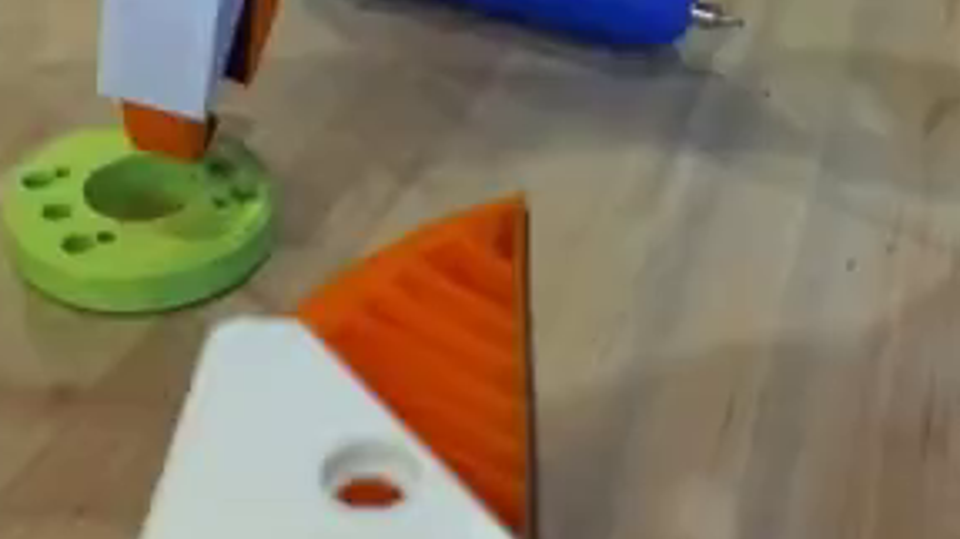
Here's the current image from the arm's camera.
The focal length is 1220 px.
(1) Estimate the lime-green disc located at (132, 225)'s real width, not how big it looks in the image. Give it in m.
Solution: 0.086
